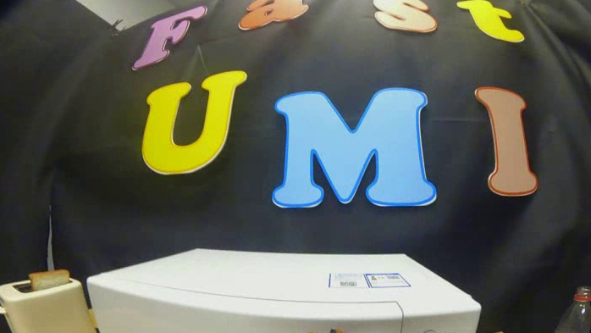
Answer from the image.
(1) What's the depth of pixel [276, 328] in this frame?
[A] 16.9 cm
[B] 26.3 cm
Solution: A
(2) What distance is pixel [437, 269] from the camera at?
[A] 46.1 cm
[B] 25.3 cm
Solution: A
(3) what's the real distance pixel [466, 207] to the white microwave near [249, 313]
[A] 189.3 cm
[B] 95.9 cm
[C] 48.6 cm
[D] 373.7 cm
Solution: C
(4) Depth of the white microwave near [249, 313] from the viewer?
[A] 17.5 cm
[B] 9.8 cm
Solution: A
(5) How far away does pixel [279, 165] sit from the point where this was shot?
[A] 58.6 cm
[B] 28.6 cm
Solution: A
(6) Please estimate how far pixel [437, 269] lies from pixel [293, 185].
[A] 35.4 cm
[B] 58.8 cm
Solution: A
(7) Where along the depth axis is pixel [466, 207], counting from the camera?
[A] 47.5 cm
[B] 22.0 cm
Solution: A
